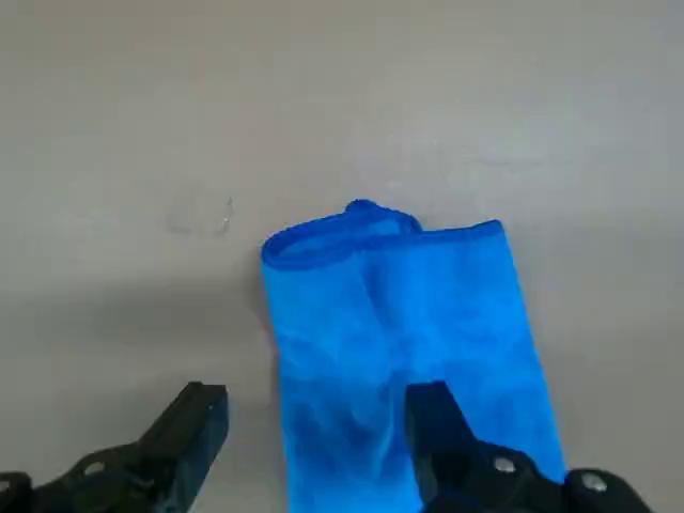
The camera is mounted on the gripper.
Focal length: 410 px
the surface at (641,312) or the blue cloth at pixel (406,353) in front	blue cloth at pixel (406,353)
camera range to the surface at (86,52) (cm)	19.3
greater camera distance (the surface at (311,285), the surface at (659,26))	surface at (659,26)
the surface at (146,275) range from camera (cm)	19.9
